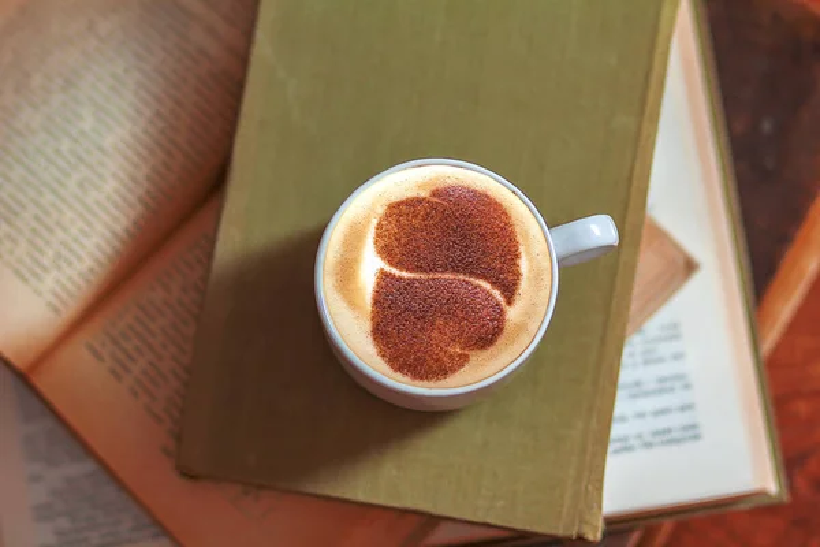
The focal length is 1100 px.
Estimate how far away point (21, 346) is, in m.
0.52
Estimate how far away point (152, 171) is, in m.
0.54
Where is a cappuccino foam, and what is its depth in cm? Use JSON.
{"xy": [438, 275], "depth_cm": 40.9}
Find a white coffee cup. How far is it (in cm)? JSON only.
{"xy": [561, 255], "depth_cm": 41.5}
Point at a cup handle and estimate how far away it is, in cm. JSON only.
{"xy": [584, 239], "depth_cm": 41.2}
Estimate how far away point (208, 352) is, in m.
0.47
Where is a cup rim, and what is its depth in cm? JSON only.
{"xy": [373, 371], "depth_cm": 40.4}
